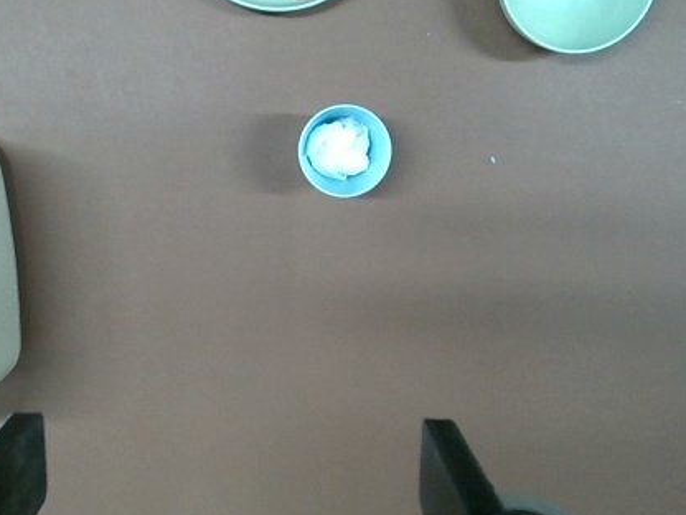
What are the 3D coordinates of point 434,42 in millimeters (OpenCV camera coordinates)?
(86, -203, 602)

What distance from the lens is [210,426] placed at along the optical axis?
65.8 cm

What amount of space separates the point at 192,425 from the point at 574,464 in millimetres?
395

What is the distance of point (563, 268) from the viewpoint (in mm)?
656

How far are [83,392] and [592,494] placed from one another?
536 millimetres

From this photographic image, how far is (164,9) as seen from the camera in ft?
1.88

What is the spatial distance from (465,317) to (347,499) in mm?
227

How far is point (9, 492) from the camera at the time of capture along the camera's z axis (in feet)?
0.42

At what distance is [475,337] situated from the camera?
26.09 inches

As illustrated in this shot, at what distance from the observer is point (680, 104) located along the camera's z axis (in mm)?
633

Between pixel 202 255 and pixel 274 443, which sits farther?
pixel 274 443

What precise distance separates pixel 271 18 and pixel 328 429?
0.41 metres

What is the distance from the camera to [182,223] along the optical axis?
0.61 m

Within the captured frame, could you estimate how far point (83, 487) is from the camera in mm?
659

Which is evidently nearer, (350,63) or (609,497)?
(350,63)

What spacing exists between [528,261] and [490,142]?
0.12 metres

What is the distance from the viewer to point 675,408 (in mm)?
696

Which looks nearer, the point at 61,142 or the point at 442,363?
the point at 61,142

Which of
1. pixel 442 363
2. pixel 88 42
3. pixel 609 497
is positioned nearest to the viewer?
pixel 88 42

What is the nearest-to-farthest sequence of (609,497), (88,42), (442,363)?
(88,42), (442,363), (609,497)

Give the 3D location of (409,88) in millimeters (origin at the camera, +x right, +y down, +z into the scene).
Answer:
(63, -161, 609)

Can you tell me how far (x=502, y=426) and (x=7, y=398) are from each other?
0.51 metres

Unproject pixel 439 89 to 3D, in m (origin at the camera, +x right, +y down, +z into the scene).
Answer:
(0.091, -0.160, 0.611)
